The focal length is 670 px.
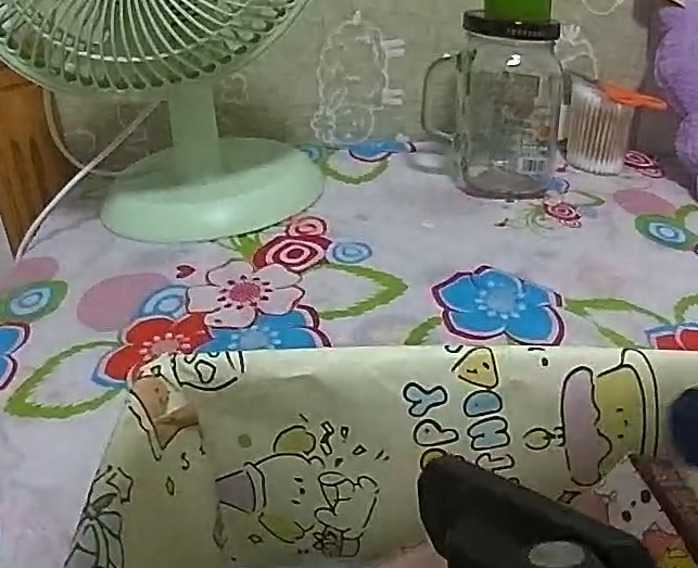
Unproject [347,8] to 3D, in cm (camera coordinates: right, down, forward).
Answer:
(0.1, -25.3, 57.2)

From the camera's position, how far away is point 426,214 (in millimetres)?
490

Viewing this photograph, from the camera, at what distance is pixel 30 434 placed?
0.296 meters

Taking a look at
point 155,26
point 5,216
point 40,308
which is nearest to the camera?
point 155,26

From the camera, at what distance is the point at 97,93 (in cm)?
38.4

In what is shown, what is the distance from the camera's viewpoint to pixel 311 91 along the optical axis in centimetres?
60.8

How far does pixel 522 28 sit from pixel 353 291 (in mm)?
234

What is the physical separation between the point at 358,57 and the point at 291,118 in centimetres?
8.6

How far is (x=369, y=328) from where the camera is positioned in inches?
14.26

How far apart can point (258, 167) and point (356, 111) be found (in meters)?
0.150

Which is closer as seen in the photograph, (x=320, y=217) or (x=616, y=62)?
(x=320, y=217)

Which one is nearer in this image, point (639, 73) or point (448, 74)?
point (448, 74)

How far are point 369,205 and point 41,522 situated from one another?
13.14 inches

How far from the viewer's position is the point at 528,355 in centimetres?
17.5

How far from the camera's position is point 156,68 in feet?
1.247

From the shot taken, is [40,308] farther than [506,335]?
Yes

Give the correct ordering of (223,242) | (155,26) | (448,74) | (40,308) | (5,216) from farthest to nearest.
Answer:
(5,216) → (448,74) → (223,242) → (40,308) → (155,26)

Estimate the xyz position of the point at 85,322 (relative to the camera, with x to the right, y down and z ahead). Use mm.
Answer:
(-158, 18, 381)

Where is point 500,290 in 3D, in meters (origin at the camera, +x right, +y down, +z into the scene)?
(0.089, 0.002, 0.390)

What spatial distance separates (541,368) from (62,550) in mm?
196

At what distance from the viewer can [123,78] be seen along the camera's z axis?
379mm

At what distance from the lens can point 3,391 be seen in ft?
1.068

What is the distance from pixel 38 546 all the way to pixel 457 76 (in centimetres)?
45.0
